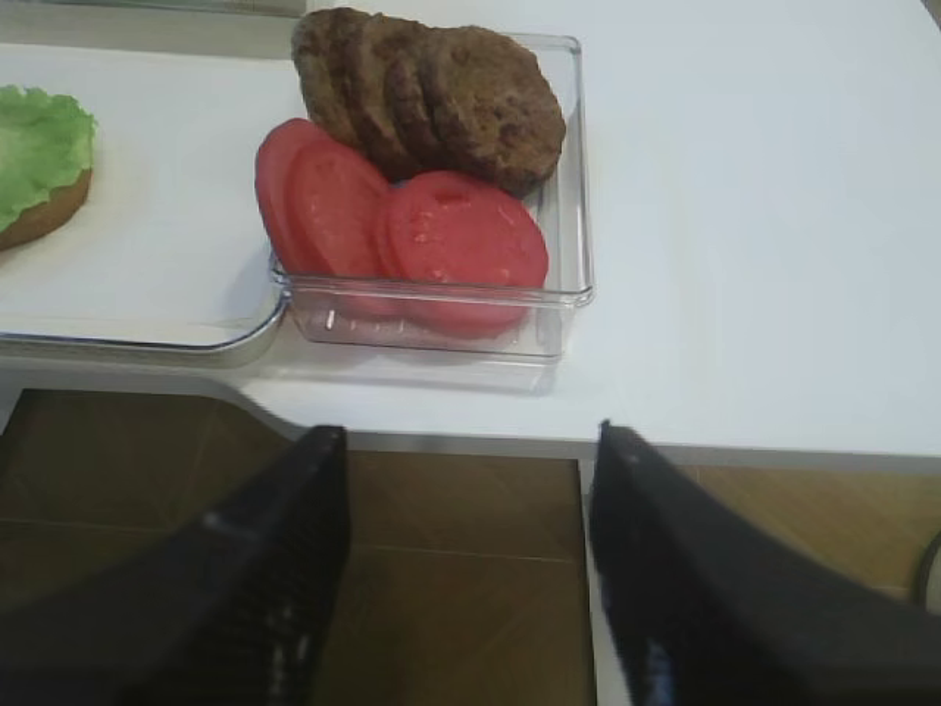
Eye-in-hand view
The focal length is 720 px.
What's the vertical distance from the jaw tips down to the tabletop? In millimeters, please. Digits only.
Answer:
157
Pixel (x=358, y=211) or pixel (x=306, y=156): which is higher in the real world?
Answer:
pixel (x=306, y=156)
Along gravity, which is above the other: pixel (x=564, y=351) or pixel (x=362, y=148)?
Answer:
pixel (x=362, y=148)
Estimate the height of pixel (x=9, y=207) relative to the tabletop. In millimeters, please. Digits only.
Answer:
23
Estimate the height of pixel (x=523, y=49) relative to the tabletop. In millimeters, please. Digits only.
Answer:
50
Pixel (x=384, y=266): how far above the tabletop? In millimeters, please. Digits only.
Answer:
35
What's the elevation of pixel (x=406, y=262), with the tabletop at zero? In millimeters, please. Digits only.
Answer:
38
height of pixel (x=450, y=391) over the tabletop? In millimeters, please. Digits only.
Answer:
0
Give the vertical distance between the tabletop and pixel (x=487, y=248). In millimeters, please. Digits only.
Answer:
25
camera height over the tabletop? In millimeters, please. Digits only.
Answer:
269
